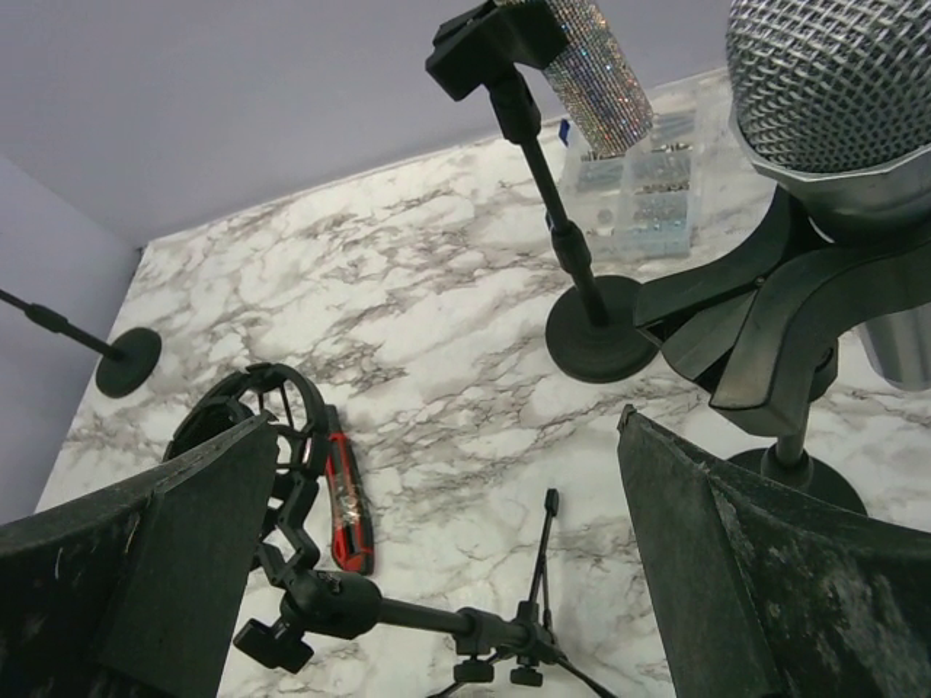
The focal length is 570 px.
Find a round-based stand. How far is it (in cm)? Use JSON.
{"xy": [121, 374], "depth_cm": 79.2}
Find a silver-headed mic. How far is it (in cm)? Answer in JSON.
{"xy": [829, 73], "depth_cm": 10.2}
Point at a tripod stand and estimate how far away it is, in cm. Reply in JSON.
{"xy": [338, 604], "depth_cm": 20.0}
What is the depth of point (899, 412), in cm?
40.9
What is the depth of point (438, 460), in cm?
54.3
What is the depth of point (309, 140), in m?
0.775
